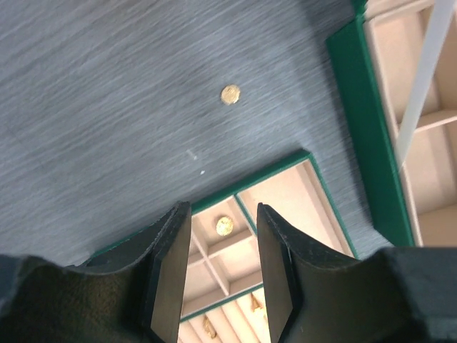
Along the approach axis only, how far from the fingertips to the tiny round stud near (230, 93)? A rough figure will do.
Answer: 4 in
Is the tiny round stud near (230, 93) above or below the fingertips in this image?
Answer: above
